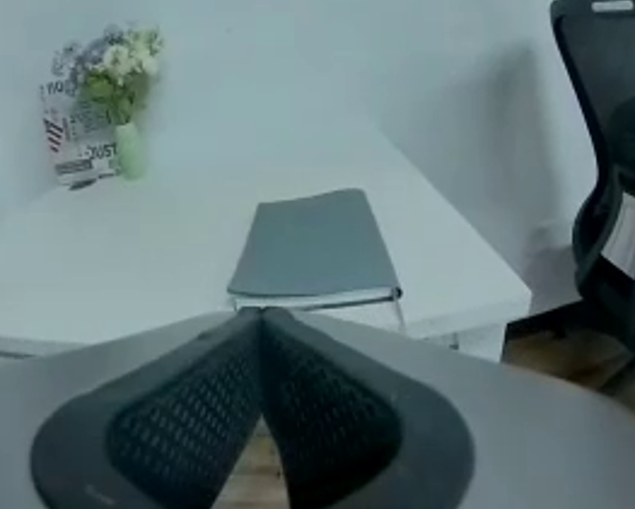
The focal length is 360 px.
Question: Depth to the point at 351,162, please.
Answer: About 657 mm.

Question: Estimate the distance between the camera and the point at 375,3.
Answer: About 662 mm.

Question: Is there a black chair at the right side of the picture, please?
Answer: Yes, there is.

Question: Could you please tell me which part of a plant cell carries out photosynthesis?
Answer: The chloroplast.

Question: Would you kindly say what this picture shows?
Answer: A dark two-fingered gripper points toward a white table holding a grey book or notebook, with flowers in a pale vase near the wall and a black chair to the right.

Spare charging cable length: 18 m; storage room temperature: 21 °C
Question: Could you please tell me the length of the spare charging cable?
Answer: The spare charging cable is 18 m long.

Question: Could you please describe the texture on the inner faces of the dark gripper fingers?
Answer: The inner faces have a grid-like pattern of small raised or recessed shapes.

Question: Can you tell me which is farther away, the point at 213,112 or the grey notebook at 319,249?
Answer: The point at 213,112.

